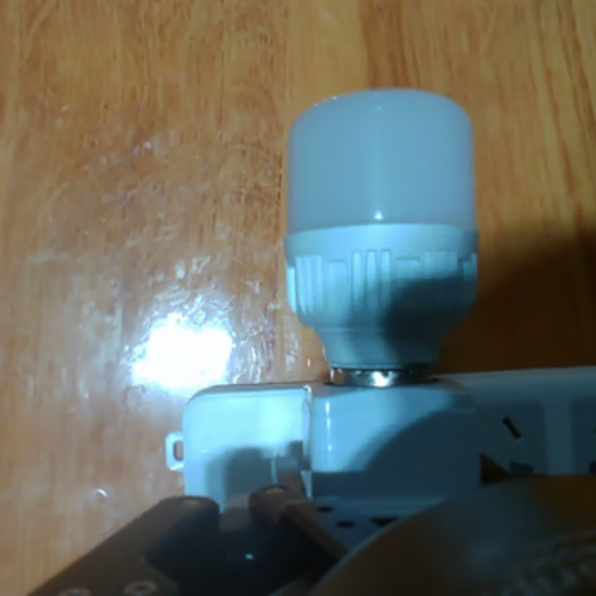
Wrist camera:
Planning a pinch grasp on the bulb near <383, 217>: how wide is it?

About 5 cm.

